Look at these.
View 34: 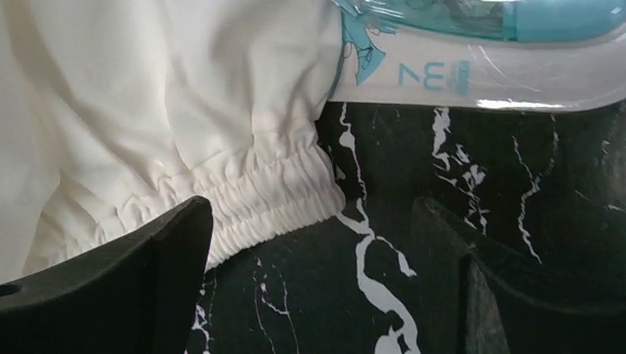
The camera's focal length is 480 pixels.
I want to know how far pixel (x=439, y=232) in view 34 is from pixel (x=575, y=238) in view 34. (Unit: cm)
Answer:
8.3 centimeters
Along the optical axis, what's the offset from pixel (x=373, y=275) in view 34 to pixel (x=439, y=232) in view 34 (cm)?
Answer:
-10.0 centimeters
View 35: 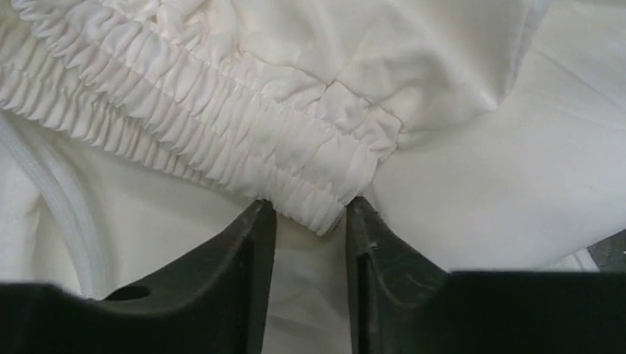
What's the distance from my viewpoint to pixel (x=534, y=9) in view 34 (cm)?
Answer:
13.3 centimeters
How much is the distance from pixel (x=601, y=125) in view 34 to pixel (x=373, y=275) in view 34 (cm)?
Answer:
10.8 centimeters
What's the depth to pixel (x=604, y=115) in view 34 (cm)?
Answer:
14.8 centimeters
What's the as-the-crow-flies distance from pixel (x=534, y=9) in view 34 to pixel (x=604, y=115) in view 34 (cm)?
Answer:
4.4 centimeters
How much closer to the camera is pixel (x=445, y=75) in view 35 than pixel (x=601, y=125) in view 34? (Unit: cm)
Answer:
2.4 centimeters
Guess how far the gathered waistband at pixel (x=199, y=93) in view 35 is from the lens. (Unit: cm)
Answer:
13.9 centimeters
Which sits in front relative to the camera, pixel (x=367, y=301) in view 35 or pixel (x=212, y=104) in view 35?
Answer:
pixel (x=367, y=301) in view 35
